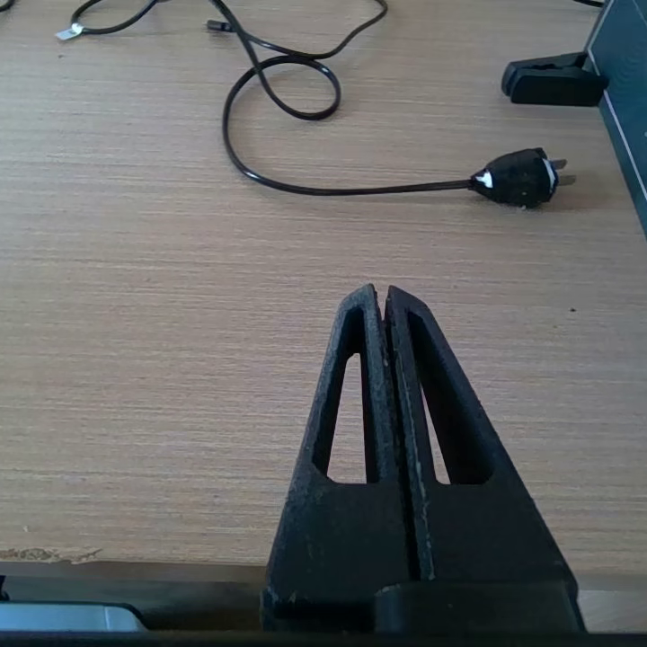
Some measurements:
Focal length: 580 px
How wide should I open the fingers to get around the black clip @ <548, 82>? Around 2.9 cm, I'd say.
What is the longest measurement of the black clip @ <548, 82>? close to 6.3 cm
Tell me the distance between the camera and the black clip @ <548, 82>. Its depth is about 35.9 cm.
